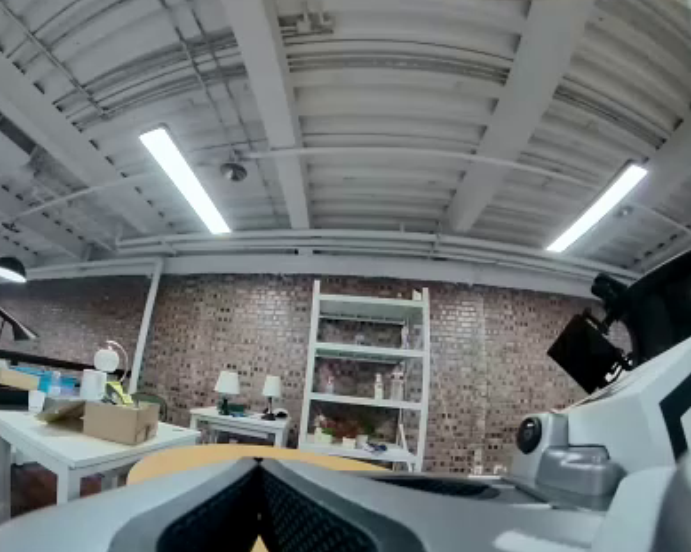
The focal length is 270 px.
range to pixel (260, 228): 3273mm.
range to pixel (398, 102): 1881mm.
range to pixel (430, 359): 2783mm.
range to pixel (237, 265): 3111mm.
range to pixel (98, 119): 1518mm.
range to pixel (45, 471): 840mm.
